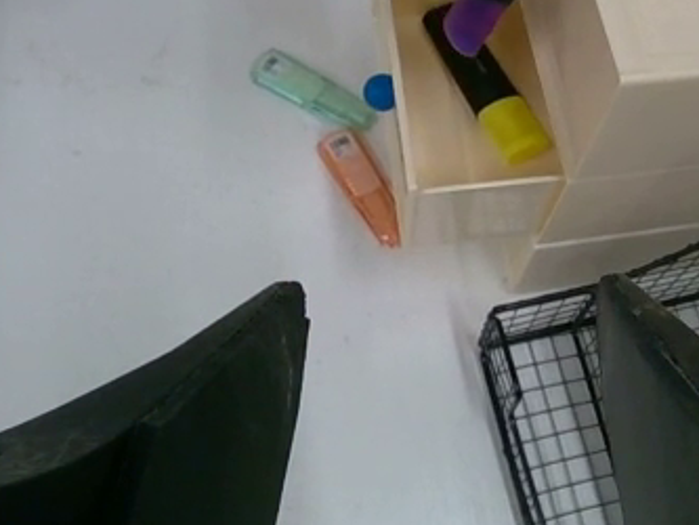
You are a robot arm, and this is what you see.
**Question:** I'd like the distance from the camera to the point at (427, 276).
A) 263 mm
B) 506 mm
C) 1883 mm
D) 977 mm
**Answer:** B) 506 mm

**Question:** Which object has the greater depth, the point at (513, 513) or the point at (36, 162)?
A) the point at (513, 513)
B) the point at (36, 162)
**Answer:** B) the point at (36, 162)

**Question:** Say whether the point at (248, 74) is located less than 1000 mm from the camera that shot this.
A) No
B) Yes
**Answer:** B) Yes

